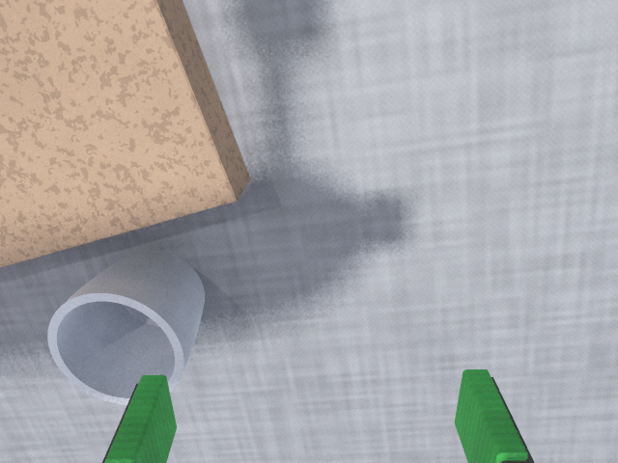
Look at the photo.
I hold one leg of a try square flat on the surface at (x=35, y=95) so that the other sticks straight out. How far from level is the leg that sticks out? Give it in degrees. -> around 90 deg
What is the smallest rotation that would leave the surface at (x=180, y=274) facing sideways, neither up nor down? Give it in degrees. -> around 8 deg
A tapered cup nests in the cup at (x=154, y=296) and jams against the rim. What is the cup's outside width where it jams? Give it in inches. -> around 2.2 in
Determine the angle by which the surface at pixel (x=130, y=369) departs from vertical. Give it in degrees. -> around 4 deg
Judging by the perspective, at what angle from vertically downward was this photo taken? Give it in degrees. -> around 25 deg
